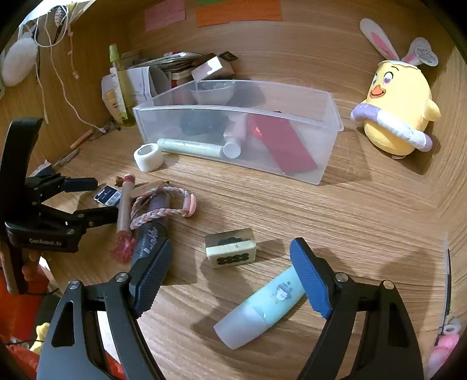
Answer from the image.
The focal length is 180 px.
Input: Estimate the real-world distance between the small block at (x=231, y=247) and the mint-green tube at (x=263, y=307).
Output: 4.5 cm.
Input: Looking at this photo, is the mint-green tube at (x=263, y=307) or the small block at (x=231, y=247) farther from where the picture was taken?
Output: The small block.
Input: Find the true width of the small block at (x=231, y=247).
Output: 3.4 cm.
